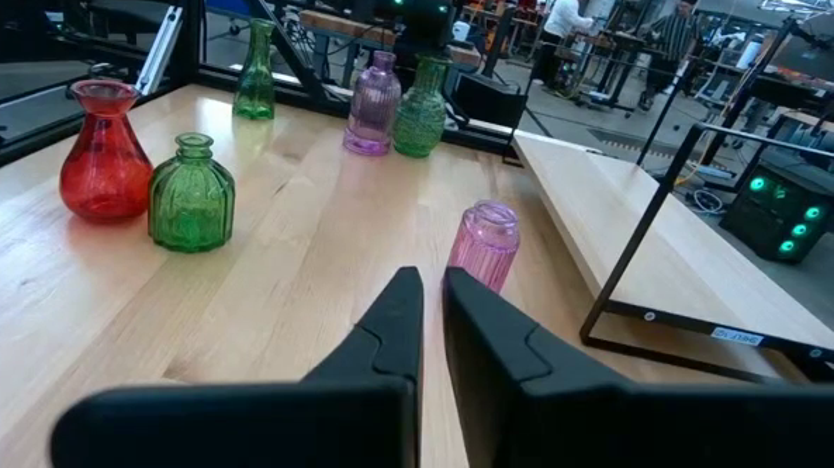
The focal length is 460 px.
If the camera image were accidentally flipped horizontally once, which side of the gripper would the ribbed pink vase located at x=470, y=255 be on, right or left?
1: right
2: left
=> 2
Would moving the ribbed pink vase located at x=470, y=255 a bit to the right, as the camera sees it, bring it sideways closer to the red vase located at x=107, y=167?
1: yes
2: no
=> 2
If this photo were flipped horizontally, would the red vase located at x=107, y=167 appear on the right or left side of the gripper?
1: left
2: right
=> 2
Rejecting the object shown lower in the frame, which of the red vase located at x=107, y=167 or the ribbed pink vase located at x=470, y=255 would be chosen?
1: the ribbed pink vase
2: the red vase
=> 2
